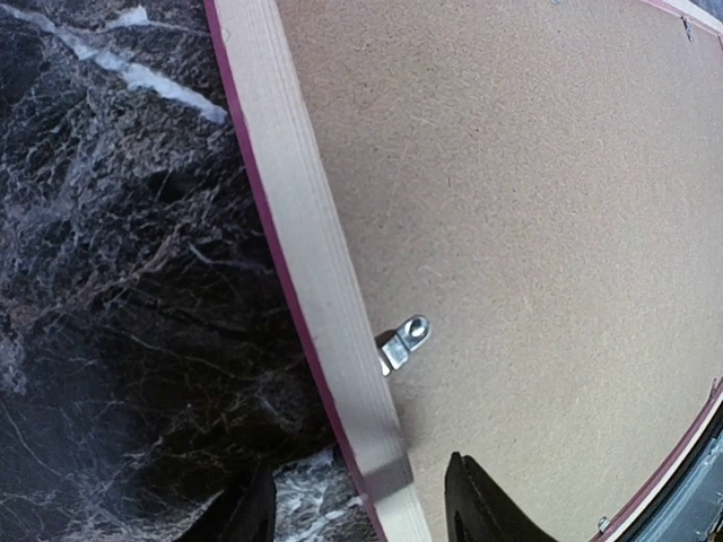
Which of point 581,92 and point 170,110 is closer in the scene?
point 170,110

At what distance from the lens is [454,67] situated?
10.0 centimetres

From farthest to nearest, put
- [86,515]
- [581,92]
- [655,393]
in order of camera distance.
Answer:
[655,393] > [581,92] > [86,515]

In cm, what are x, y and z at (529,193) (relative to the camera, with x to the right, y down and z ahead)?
(5.7, -2.5, 11.4)

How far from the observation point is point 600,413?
143 millimetres

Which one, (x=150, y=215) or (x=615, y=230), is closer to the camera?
(x=150, y=215)

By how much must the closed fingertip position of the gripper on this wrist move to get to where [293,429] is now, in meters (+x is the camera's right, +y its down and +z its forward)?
(-0.019, -0.008, 0.013)

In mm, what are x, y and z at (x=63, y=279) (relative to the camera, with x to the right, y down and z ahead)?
(-73, 2, 80)

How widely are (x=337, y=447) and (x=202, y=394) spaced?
44mm

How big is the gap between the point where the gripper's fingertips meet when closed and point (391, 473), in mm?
12

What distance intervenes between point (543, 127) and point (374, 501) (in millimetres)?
131

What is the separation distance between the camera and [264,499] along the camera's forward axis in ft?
0.28

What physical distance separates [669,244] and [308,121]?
0.615 feet

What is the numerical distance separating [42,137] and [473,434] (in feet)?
0.51

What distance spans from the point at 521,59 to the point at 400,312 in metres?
0.09

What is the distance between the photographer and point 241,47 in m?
0.07

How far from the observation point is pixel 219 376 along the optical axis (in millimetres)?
97

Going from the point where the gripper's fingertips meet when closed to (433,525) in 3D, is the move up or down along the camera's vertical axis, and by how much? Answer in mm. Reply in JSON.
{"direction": "down", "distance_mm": 37}

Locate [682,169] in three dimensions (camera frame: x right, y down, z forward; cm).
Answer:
(18.5, -5.7, 15.6)

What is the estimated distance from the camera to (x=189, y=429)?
3.73 inches

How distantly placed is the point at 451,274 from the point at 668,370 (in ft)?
0.58

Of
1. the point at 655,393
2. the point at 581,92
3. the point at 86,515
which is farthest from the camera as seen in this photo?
the point at 655,393

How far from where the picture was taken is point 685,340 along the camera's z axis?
0.567ft

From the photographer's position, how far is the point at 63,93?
7.4cm

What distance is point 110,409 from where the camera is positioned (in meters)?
0.09

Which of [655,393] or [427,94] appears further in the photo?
[655,393]

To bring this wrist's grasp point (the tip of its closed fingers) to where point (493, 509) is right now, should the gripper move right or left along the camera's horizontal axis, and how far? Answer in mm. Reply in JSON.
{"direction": "right", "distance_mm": 26}
